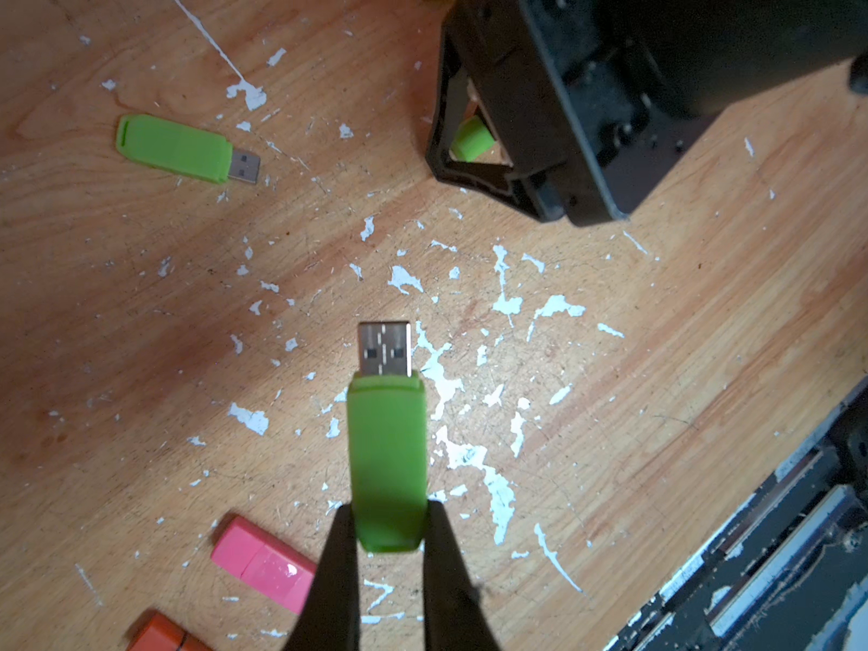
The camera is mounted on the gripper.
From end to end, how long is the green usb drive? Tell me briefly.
The maximum extent of the green usb drive is roughly 5.2 cm.

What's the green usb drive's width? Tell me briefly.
The green usb drive has a width of 1.8 cm.

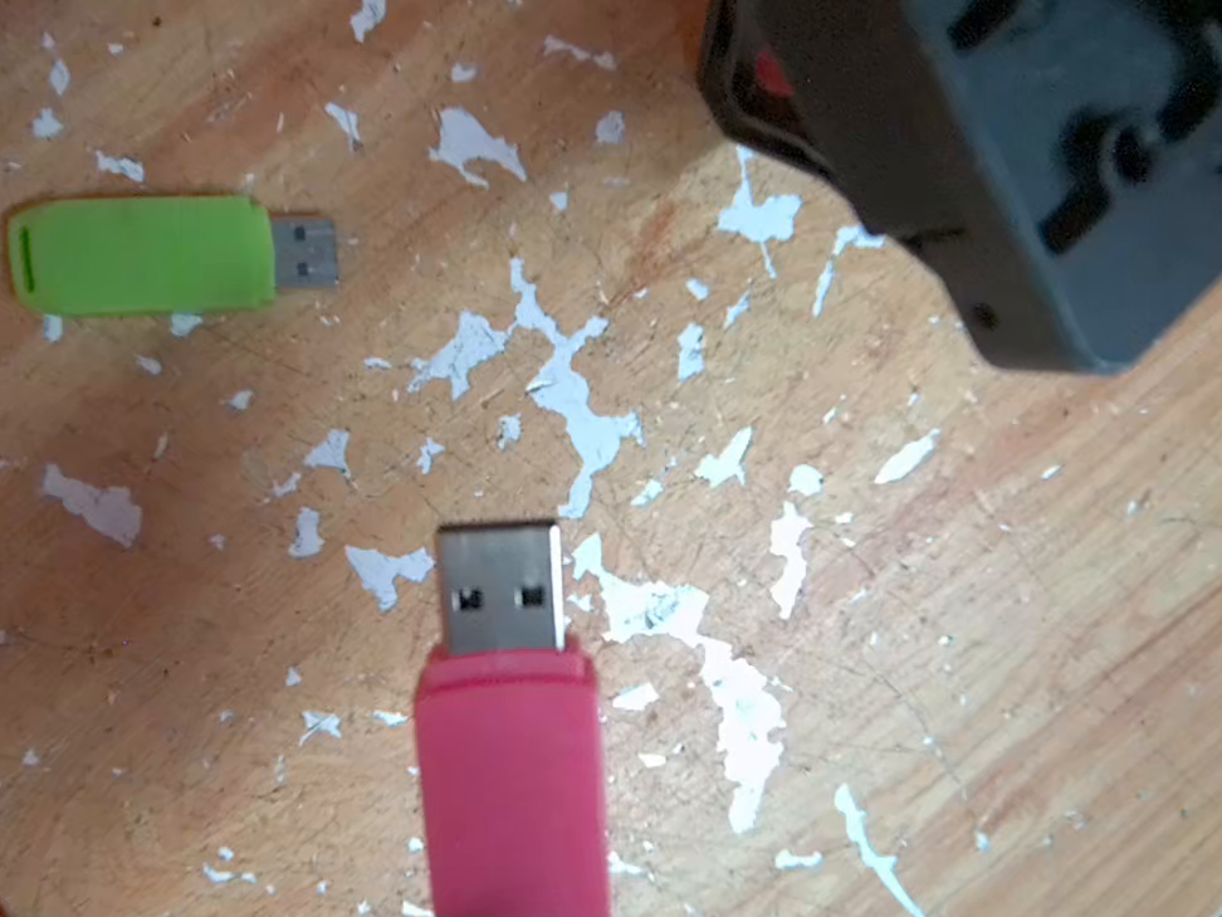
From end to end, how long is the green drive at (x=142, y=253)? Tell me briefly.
The maximum extent of the green drive at (x=142, y=253) is roughly 5.6 cm.

